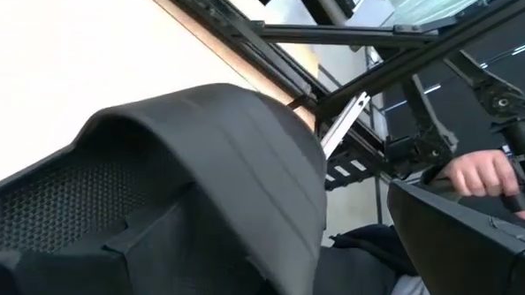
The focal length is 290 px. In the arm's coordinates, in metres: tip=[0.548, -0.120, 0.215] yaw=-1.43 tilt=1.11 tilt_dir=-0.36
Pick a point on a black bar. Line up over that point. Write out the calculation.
Black bar: at (455, 40)
Spot straight below the gripper: (281, 197)
Error right in the image ≈ 0.296 m
Error up in the image ≈ 0.291 m
Image right, in the arm's axes = (cos(yaw), sin(yaw)) = (cos(-1.43), sin(-1.43)) = (0.140, -0.990)
Image up, in the arm's axes = (-sin(yaw), cos(yaw)) = (0.990, 0.140)
Move = error right · image right + error up · image up = 0.296 · (0.140, -0.990) + 0.291 · (0.990, 0.140) = (0.330, -0.252) m
New position = tip + move = (0.548, -0.120) + (0.330, -0.252) = (0.878, -0.372) m
Distance to move = √(0.330² + (-0.252)²) = 0.415 m
Lined up before the move (within 0.02 m)? 0.415 ≥ 0.02, so no
